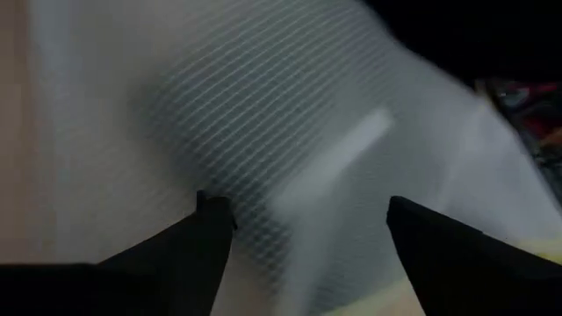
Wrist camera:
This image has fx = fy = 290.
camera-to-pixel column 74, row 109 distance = 10.8 cm
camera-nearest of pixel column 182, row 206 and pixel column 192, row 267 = pixel column 192, row 267
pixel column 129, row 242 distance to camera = 10.4 cm
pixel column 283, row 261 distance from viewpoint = 12.5 cm
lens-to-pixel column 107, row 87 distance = 11.4 cm
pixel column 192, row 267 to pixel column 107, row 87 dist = 8.6 cm
